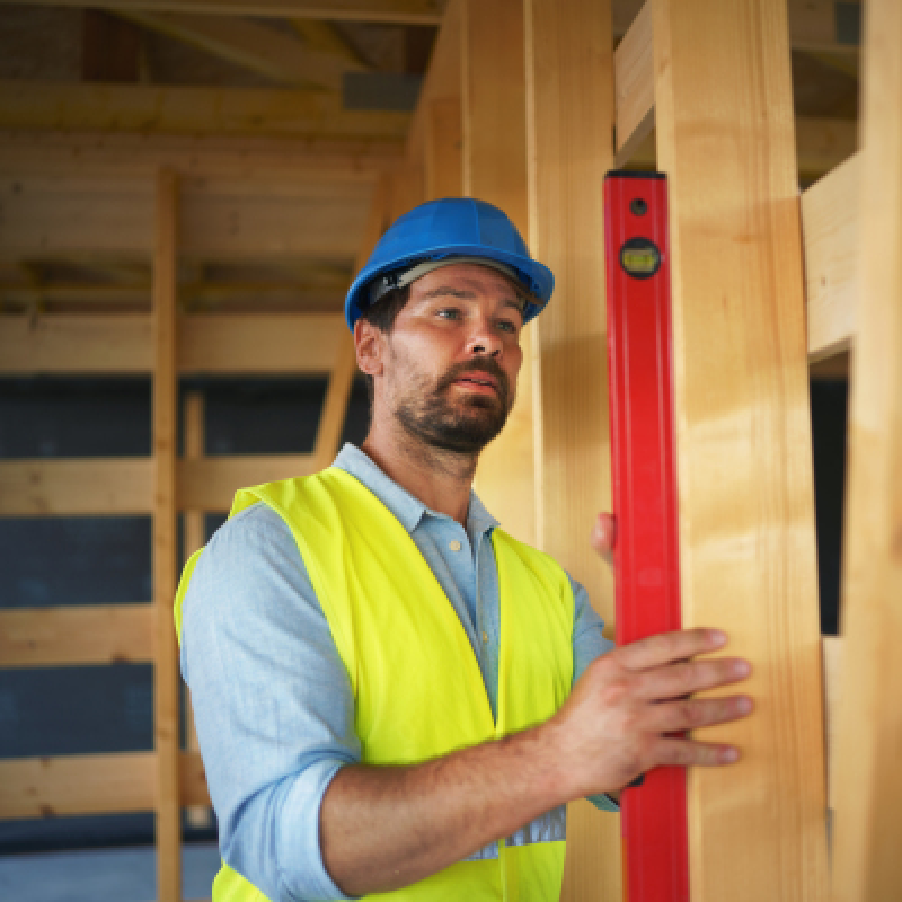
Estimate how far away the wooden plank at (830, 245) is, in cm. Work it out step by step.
Edge pixels: (830, 171), (824, 358)
Real size: about 17.5 cm
Size in the image = sqrt((830 - 824)^2 + (358 - 171)^2) = 187 px
Focal length: about 970 px
Depth = focal length * real size / size in the image = 970 * 17.5 / 187 = 90.8 cm
